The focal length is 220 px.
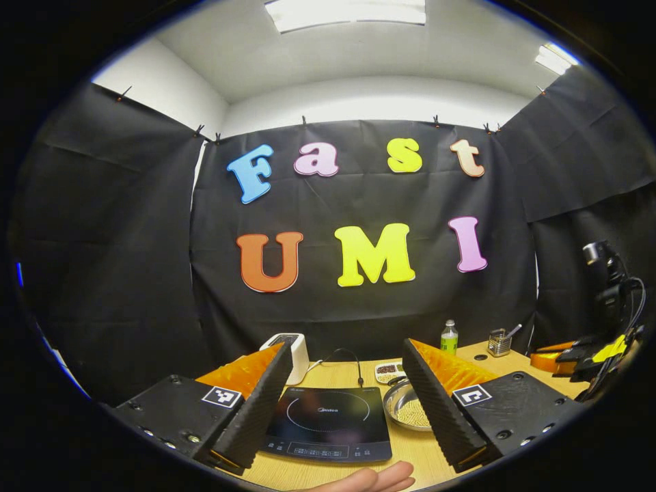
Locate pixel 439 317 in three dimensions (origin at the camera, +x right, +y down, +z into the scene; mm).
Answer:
(490, 365, 839)

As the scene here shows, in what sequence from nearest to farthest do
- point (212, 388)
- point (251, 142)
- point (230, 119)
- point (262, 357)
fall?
1. point (212, 388)
2. point (262, 357)
3. point (251, 142)
4. point (230, 119)

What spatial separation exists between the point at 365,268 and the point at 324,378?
0.554 metres

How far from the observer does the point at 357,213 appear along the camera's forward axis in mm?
1007

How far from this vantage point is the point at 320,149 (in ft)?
3.661

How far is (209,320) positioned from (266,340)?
32.7 cm

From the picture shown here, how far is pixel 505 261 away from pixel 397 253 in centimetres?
57.2

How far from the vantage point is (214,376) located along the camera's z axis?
0.091 m

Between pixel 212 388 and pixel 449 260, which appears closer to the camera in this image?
pixel 212 388

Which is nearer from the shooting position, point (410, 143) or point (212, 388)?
point (212, 388)

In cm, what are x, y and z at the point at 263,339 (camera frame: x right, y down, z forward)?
(-32.3, 50.6, 93.9)

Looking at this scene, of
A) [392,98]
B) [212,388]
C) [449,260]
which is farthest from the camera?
[392,98]

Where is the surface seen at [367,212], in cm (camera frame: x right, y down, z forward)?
(18.6, -18.1, 100.2)

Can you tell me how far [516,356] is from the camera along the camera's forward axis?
49.6 cm

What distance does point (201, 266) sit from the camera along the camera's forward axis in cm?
101.9

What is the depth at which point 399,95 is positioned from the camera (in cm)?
151.5

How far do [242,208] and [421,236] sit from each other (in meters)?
0.906

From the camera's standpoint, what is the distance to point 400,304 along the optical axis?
88.0 cm

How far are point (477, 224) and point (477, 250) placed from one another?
149 millimetres

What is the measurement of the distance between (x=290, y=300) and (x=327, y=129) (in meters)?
1.103

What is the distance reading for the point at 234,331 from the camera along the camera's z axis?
0.957 metres

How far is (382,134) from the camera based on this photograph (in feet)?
3.559
